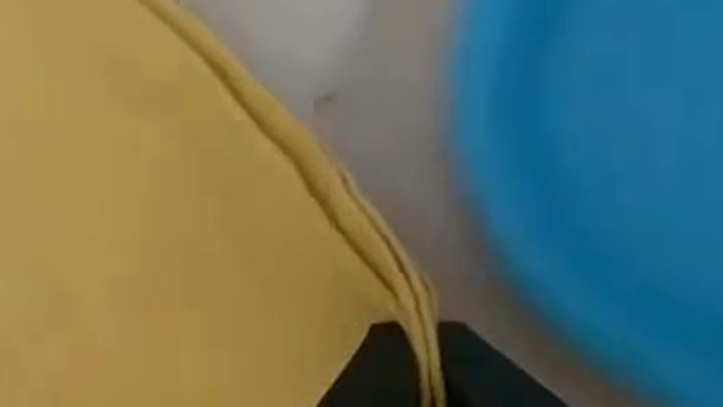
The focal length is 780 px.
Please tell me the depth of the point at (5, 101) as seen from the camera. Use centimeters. 17.5 cm
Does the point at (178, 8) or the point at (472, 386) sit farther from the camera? The point at (178, 8)
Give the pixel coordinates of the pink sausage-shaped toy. Not in frame
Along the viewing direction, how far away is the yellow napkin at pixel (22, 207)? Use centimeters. 16.9 cm
